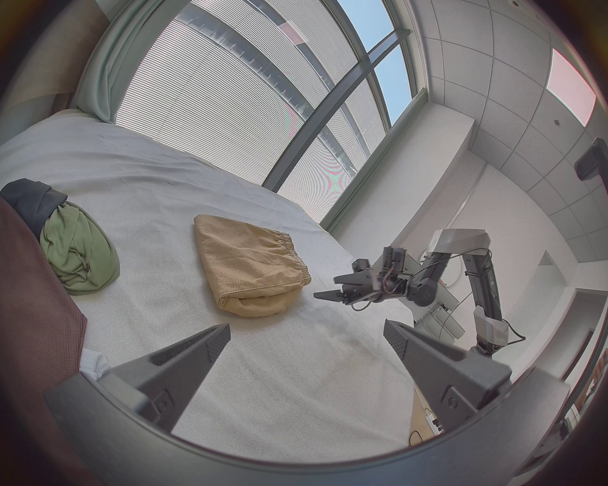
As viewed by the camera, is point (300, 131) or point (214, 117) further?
point (300, 131)

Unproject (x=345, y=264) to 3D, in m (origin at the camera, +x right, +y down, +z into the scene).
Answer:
(0.229, 0.119, 0.889)

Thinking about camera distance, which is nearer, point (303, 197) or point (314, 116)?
point (314, 116)

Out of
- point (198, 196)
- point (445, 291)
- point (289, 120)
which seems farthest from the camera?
point (445, 291)

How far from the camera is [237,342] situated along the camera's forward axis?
200 mm

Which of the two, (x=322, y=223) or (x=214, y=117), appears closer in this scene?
(x=214, y=117)

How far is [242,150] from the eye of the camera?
3.692 feet

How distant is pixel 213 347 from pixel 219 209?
487 millimetres

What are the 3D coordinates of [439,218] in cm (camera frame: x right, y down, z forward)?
(211.8, -39.6, 210.0)

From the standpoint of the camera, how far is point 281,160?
139.4 centimetres

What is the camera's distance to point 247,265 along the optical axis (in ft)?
0.916

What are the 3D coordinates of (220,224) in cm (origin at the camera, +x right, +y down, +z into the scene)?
(-19.4, -4.4, 35.7)

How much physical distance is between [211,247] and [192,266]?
4.9 centimetres

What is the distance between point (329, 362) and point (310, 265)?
0.349 metres

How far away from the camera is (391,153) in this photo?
189.6 centimetres

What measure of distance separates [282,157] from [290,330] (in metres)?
1.470

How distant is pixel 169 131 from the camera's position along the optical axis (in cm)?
68.4

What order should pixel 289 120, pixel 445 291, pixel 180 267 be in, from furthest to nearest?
pixel 445 291, pixel 289 120, pixel 180 267

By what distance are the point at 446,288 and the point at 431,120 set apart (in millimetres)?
2494

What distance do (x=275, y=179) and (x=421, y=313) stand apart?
8.890 feet

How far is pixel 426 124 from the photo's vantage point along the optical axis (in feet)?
5.433

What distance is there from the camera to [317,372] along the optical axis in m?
0.232

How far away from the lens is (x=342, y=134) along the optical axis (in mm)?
1510
